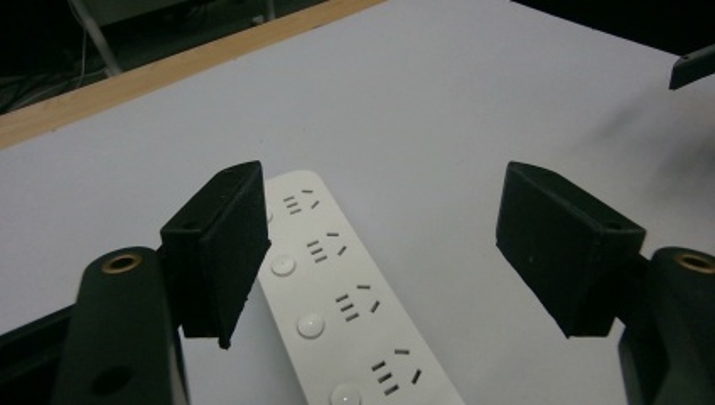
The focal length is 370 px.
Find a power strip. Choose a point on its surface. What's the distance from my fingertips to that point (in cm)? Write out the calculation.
Where the fingertips would meet: pixel (390, 209), depth ≈ 11.2 cm
Power strip: pixel (363, 360), depth ≈ 18.8 cm
Forward = object depth − fingertip depth = 18.8 − 11.2 = 7.6 cm
Right of the fingertips ≈ -0.7 cm
Down from the fingertips ≈ 7.9 cm
Total distance = √(forward² + right² + down²) = √(7.6² + (-0.7)² + 7.9²) = 11.0 cm
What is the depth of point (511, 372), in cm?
21.2
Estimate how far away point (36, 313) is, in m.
0.236
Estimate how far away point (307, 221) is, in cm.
24.5
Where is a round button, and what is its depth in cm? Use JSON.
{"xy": [311, 324], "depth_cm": 19.9}
